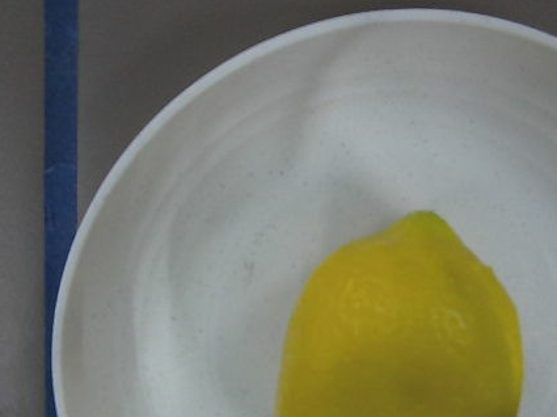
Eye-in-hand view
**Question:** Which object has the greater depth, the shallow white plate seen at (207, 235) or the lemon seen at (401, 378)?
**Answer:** the shallow white plate

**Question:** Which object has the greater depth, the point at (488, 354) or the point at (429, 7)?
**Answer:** the point at (429, 7)

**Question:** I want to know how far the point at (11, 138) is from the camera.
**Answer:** 18.8 cm

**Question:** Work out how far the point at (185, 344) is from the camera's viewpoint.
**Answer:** 19.1 cm

